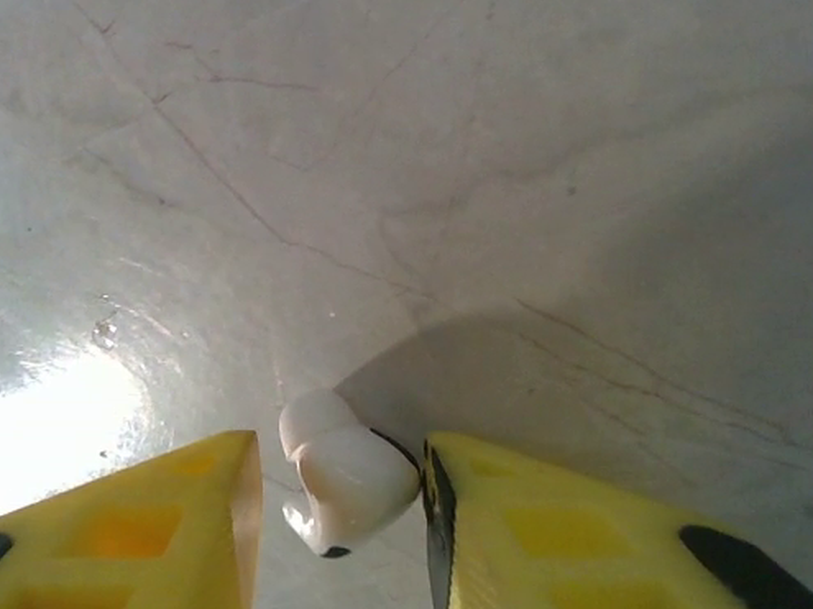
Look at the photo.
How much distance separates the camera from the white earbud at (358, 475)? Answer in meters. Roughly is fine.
Its depth is about 0.09 m.
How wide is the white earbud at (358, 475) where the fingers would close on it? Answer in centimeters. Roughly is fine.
About 2 cm, judging by the image.
